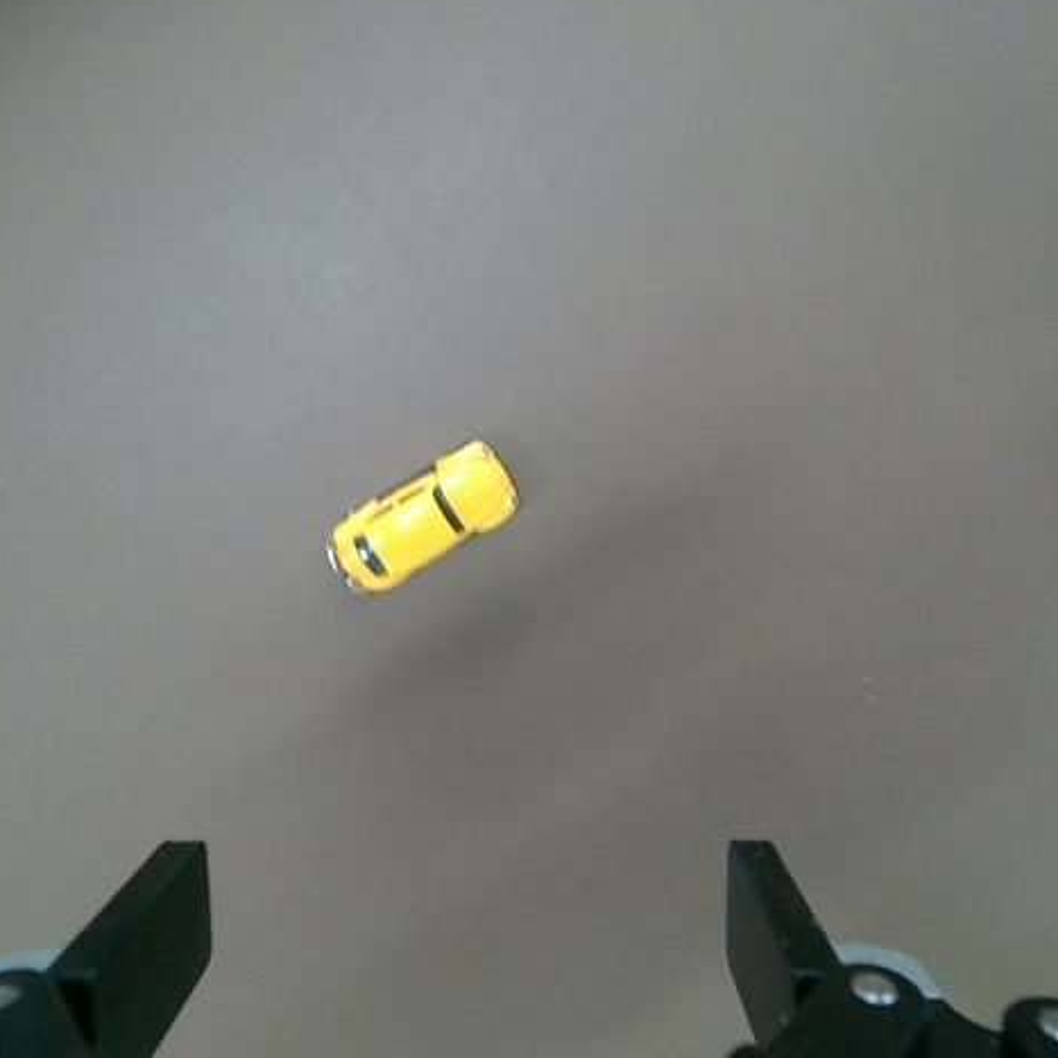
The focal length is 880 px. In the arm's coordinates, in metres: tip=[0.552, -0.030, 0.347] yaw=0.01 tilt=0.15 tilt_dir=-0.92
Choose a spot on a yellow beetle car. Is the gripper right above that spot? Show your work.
Yellow beetle car: pixel (411, 526)
Where the gripper would land: (453, 514)
Gap right in the image ≈ -0.023 m
Gap up in the image ≈ -0.005 m
Image right, in the arm's axes = (cos(yaw), sin(yaw)) = (cos(0.01), sin(0.01)) = (1.000, 0.010)
Image up, in the arm's axes = (-sin(yaw), cos(yaw)) = (-0.010, 1.000)
Move = gap right × image right + gap up × image up = -0.023 × (1.000, 0.010) + (-0.005) × (-0.010, 1.000) = (-0.023, -0.005) m
Goal = tip + move = (0.552, -0.030) + (-0.023, -0.005) = (0.529, -0.035) m
Length of the move = √((-0.023)² + (-0.005)²) = 0.024 m
Lined up (within 0.02 m)? 0.024 ≥ 0.02, so no
